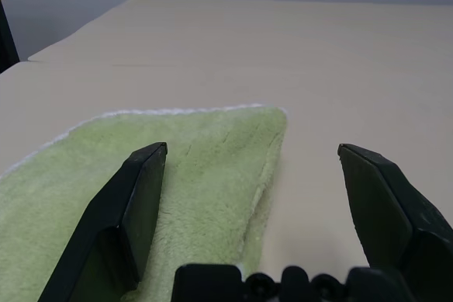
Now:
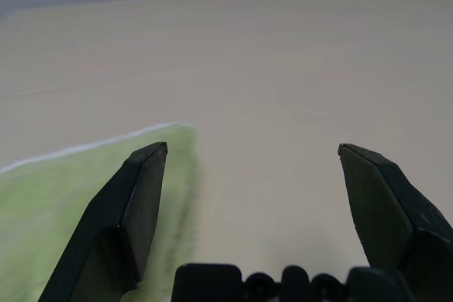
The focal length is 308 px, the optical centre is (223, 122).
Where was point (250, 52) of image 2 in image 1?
[352, 65]
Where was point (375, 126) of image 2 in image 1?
out of view
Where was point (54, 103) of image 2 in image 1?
[157, 77]
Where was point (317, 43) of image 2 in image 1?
[433, 68]
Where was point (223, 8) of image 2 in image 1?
[329, 20]
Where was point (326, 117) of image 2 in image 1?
[433, 146]
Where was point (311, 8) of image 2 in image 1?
[431, 33]
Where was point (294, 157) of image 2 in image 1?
hidden
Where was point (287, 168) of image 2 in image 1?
hidden
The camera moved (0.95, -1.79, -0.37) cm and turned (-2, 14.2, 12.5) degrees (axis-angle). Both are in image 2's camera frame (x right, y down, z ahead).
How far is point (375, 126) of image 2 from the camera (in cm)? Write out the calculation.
Same point in image 1: out of view, so can't triangulate
Depth ≈ 29.9 cm
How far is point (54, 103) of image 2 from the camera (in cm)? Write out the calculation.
Same point in image 1: (157, 77)
Lens distortion: small
Corrected for the turn = (157, 77) rotated by (2, -14.2, -12.5) degrees = (60, 87)
Parallax in y = 87 - 103 = -16 px
Pixels from centre = 87 - 122 = -35 px
Depth = (focal length * move down - pixels from centre * move ahead) / parallax = (308 * (-1.79) - (-35) * (-0.37)) / (-16) = (-551.32 - 12.95) / (-16) = -564.27 / (-16) = 35.3 cm
